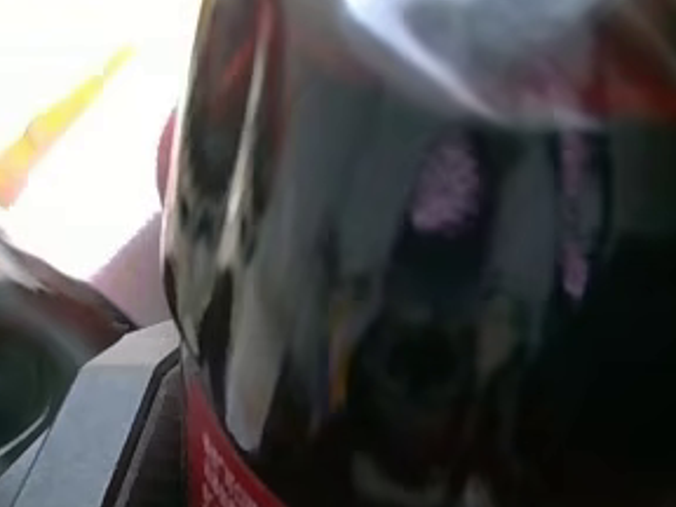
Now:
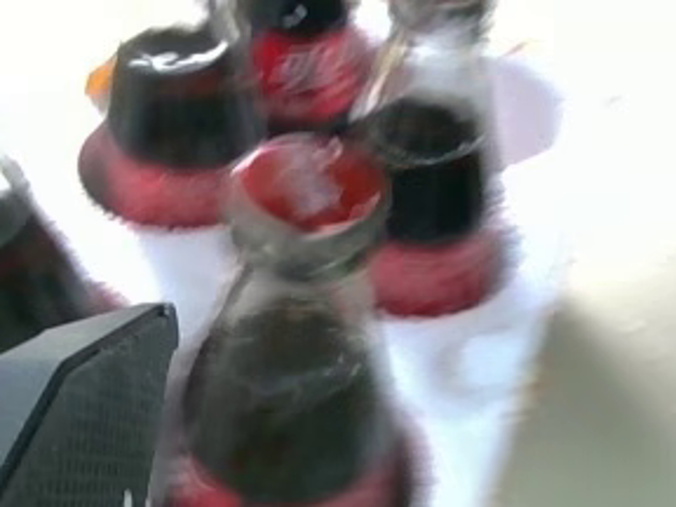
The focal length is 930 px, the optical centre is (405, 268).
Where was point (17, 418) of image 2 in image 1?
on the gripper
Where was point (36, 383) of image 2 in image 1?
on the gripper
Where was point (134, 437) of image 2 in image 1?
on the gripper
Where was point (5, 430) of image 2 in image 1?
on the gripper
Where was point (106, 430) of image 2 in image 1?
on the gripper
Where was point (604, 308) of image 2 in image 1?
out of view
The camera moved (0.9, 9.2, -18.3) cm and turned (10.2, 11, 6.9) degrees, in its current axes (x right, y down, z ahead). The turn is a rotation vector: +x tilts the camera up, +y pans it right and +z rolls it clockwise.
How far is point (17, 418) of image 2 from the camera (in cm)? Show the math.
In image 1: it moves with the camera, so can't triangulate
Depth by eye ~ 6.9 cm
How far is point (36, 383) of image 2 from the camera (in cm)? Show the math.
In image 1: it moves with the camera, so can't triangulate
Depth by eye ~ 7.3 cm
